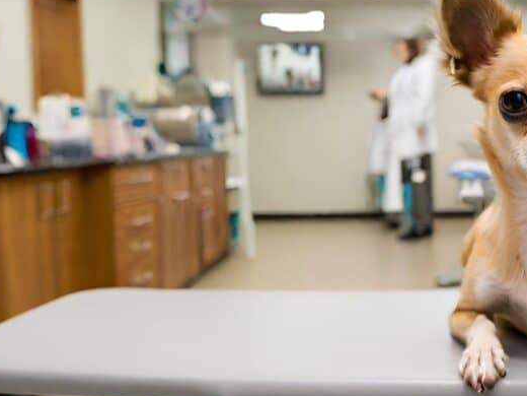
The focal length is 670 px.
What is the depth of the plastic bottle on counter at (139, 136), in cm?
353.5
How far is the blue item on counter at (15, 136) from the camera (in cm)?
252.9
